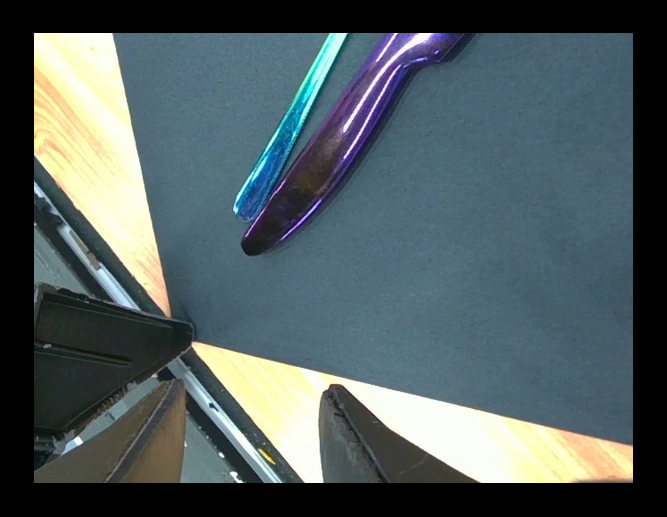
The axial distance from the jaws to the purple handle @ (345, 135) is 8.5 cm.
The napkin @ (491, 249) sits 8.9 cm from the gripper's fingertips.
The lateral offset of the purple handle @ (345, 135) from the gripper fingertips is 3.1 cm to the right.
